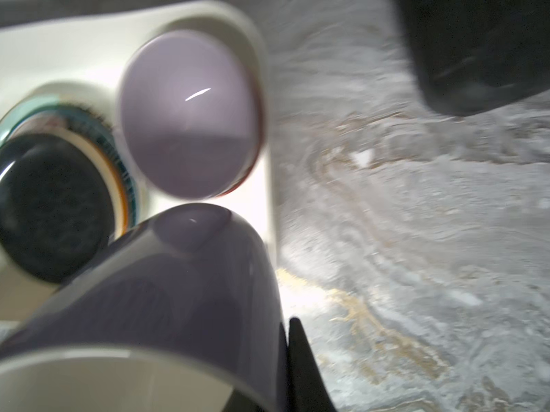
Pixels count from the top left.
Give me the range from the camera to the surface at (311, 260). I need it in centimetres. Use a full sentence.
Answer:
The surface at (311, 260) lies at roughly 26.5 centimetres from the camera.
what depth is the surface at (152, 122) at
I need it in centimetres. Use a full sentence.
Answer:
The estimated depth of the surface at (152, 122) from the camera is 20.3 centimetres.
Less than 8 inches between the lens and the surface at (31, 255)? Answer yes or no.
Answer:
no
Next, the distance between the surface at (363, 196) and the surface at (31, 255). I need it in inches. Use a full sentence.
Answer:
The vector from the surface at (363, 196) to the surface at (31, 255) has a length of 14.3 inches.
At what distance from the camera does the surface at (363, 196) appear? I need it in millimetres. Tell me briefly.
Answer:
The surface at (363, 196) is at a depth of 244 millimetres.
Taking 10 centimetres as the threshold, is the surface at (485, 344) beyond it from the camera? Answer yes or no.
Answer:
yes
